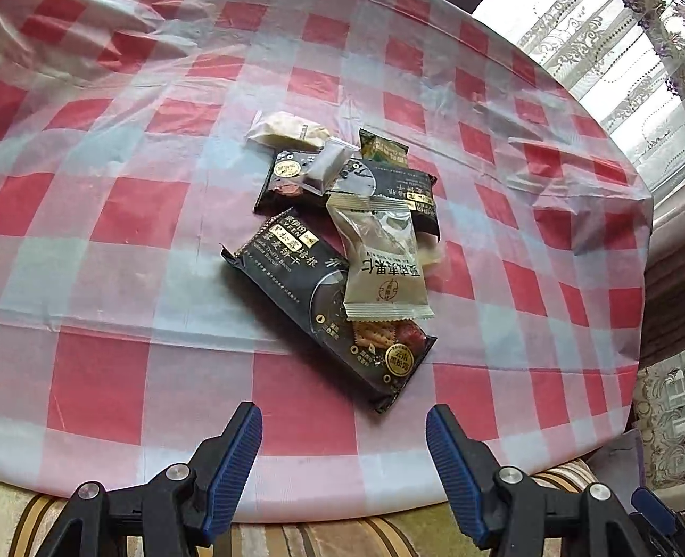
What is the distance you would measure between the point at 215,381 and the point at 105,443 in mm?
67

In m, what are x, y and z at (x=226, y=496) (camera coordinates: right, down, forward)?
(-0.031, 0.056, 0.069)

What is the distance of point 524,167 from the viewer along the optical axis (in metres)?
0.398

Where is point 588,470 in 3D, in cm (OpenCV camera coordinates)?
(23.1, 16.7, 20.0)

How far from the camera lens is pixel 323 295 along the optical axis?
180 mm

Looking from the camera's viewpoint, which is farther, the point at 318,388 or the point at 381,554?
the point at 318,388

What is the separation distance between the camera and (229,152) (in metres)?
0.228

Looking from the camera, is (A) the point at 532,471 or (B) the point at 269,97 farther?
(B) the point at 269,97

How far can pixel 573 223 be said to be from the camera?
1.197 feet

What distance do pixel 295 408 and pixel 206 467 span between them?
0.088 metres

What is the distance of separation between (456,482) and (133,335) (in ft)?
0.520

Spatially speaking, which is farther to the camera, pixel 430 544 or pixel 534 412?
pixel 534 412

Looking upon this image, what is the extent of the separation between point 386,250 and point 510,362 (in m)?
0.145

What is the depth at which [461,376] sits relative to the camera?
0.208 m

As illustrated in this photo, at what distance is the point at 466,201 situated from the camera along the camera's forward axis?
0.321 meters

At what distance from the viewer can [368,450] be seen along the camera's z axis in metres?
0.158

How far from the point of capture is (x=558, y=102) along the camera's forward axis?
0.427 m

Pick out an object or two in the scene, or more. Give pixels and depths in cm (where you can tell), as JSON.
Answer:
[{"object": "pale packet", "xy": [382, 270], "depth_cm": 17.7}, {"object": "long black biscuit pack", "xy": [294, 286], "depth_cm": 17.6}, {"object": "red-and-white checked tablecloth", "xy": [98, 360], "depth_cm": 12.9}, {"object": "clear white packet", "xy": [290, 132]}, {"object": "green packet", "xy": [381, 148], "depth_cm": 27.5}]
